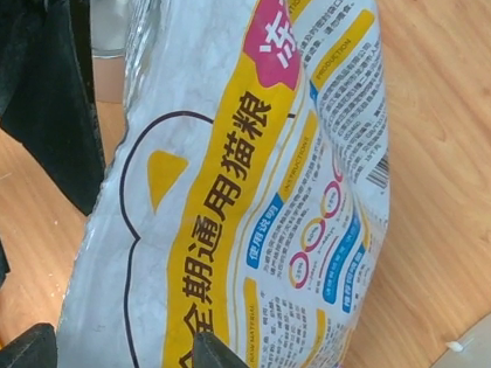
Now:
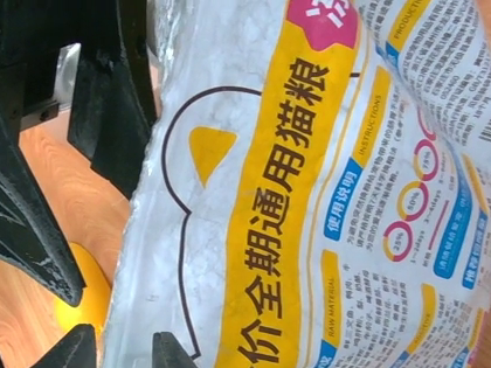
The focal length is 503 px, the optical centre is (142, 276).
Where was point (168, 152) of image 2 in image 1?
moved
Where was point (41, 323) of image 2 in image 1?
out of view
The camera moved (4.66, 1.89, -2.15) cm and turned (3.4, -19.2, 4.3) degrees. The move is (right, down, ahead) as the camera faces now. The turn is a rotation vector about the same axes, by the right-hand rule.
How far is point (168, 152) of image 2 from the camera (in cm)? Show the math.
Same point in image 1: it moved, so can't triangulate
Depth ≈ 16.7 cm
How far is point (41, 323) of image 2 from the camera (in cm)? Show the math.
Same point in image 1: out of view, so can't triangulate
Depth ≈ 53.8 cm
